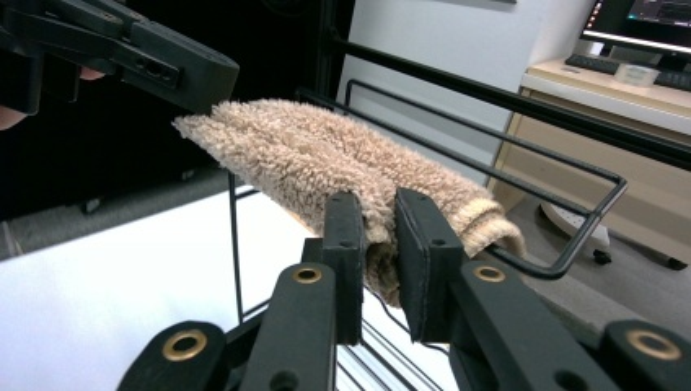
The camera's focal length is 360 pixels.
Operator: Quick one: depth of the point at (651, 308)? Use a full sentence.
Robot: From where the picture was taken, the point at (651, 308) is about 129.6 centimetres away.
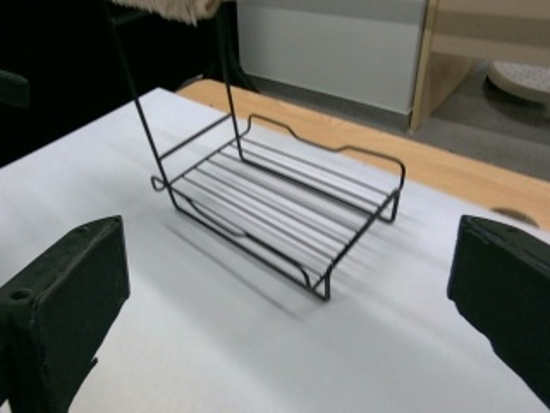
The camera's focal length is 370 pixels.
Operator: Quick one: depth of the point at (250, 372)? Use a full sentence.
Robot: From where the picture was taken, the point at (250, 372) is about 26.2 centimetres away.
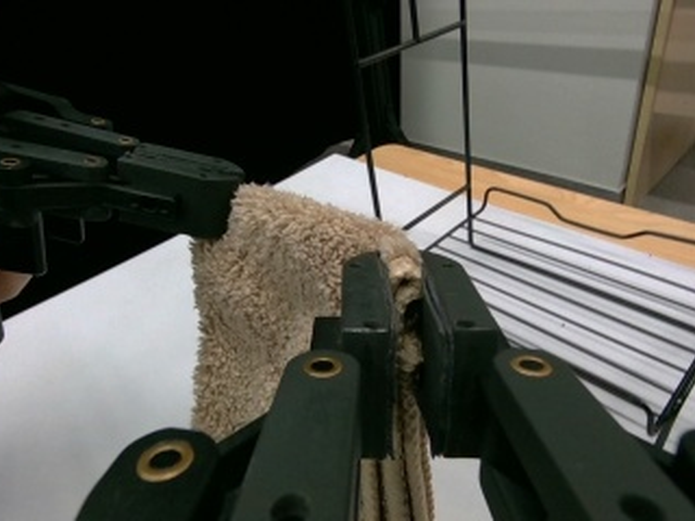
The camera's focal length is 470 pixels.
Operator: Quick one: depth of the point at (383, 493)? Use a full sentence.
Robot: From where the picture was taken, the point at (383, 493) is about 9.4 centimetres away.
